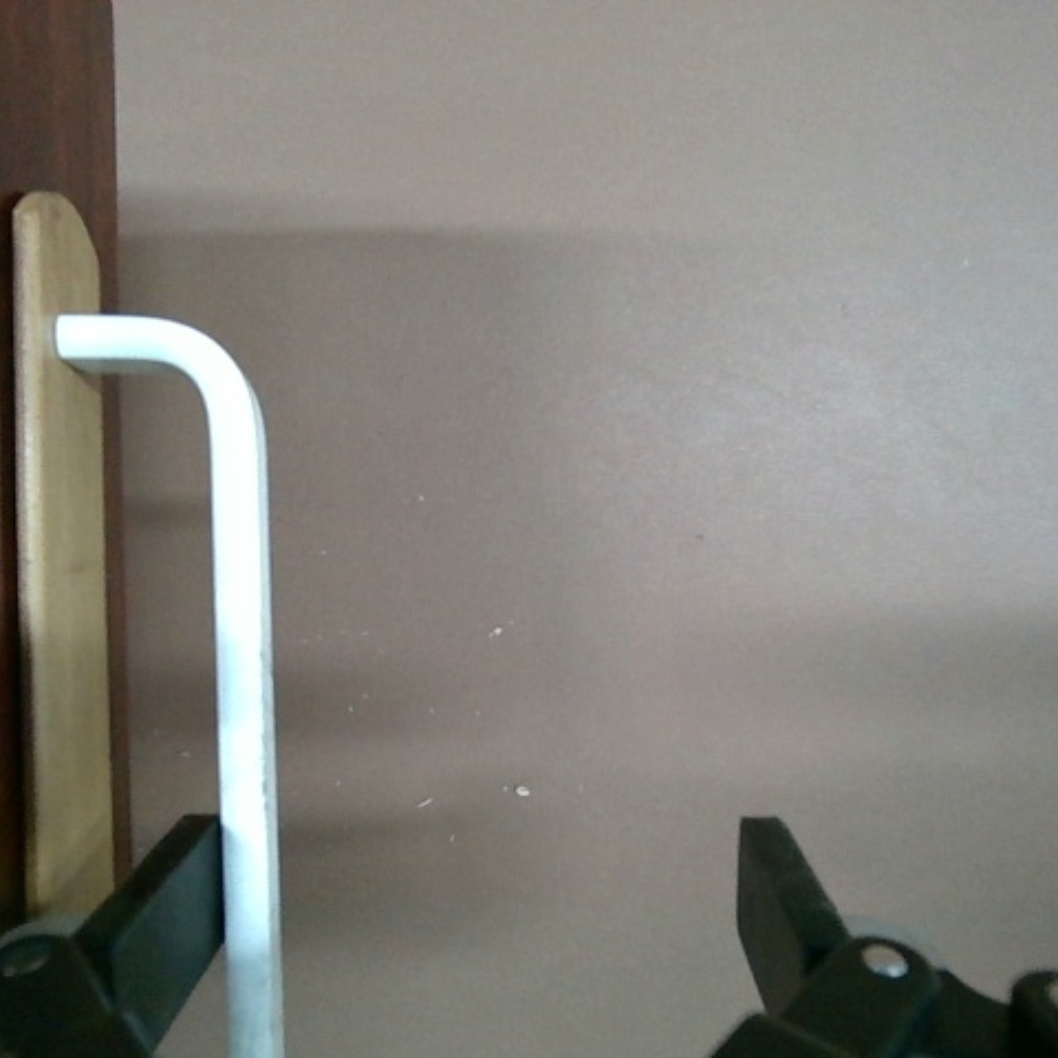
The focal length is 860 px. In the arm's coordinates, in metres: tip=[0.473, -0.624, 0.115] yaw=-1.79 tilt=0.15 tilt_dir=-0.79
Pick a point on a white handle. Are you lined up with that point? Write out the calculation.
White handle: at (95, 342)
Spot straight below the gripper: (482, 738)
Error right in the image ≈ -0.062 m
Error up in the image ≈ 0.095 m
Image right, in the arm's axes = (cos(yaw), sin(yaw)) = (cos(-1.79), sin(-1.79)) = (-0.217, -0.976)
Image up, in the arm's axes = (-sin(yaw), cos(yaw)) = (0.976, -0.217)
Move = error right × image right + error up × image up = -0.062 × (-0.217, -0.976) + 0.095 × (0.976, -0.217) = (0.106, 0.040) m
New position = tip + move = (0.473, -0.624) + (0.106, 0.040) = (0.579, -0.584) m
Distance to move = √(0.106² + 0.040²) = 0.113 m
Lined up (within 0.02 m)? 0.113 ≥ 0.02, so no
